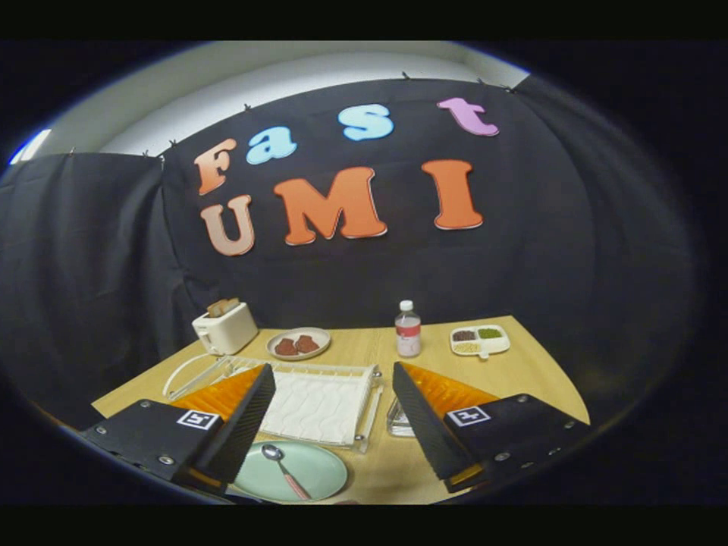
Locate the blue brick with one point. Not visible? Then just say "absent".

absent

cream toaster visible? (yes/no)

yes

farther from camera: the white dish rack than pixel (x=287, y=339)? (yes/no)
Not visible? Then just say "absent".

no

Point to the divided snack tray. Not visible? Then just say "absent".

(x=479, y=340)

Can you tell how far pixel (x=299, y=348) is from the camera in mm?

672 millimetres

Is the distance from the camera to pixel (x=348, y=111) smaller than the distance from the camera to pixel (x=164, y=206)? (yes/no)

yes

